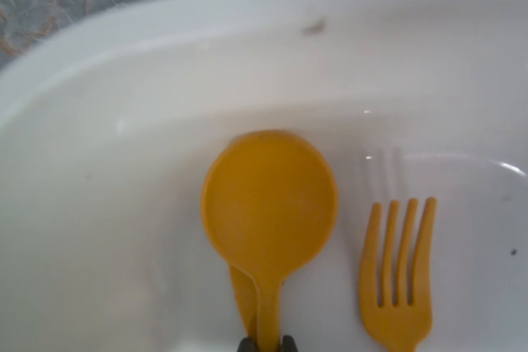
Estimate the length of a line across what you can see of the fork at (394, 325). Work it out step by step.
Physical size ≈ 2.1 cm
Edges: (364, 325), (431, 327)
Size in the image = √((431 − 364)² + (327 − 325)²) = 67 px
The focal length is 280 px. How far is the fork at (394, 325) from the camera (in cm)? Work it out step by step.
Depth = focal length × physical size / size in the image = 280 × 2.1 / 67 = 8.8 cm
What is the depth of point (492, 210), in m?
0.09
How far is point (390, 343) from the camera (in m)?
0.09
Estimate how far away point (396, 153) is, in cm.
9.0
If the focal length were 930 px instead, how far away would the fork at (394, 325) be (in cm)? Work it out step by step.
Depth = focal length × physical size / size in the image = 930 × 2.1 / 67 = 29.1 cm
